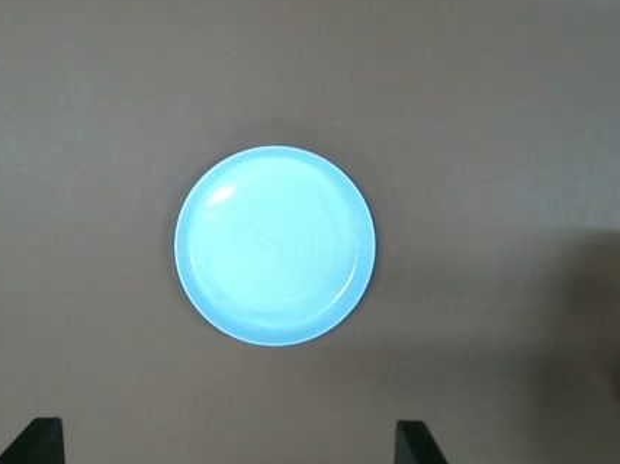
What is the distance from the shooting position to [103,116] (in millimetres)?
522

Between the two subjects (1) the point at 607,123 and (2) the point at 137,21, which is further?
(1) the point at 607,123

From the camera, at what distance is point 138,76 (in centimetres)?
52.3

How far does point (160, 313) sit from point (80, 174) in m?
0.154

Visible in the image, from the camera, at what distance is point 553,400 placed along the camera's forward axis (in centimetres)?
56.2

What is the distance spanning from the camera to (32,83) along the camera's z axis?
516 millimetres

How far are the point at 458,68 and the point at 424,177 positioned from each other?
10.7 cm

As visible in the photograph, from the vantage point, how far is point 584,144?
55.5cm

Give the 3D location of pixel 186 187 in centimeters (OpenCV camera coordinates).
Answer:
(-11.8, -4.2, 53.0)

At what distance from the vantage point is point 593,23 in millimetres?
551

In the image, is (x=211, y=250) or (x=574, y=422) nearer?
(x=211, y=250)

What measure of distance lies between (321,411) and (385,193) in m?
0.219

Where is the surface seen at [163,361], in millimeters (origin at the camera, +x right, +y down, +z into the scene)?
(-143, 126, 534)

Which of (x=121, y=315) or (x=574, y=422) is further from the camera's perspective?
(x=574, y=422)

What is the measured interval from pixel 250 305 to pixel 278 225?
80 millimetres

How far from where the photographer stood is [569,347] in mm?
561

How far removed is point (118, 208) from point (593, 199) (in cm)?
45.3

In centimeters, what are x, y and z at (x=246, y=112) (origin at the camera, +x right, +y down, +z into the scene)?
(-6.1, -11.3, 53.1)

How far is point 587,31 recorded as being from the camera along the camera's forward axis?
551mm

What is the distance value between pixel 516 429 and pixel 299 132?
1.171 feet

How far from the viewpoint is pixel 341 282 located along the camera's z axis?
536mm
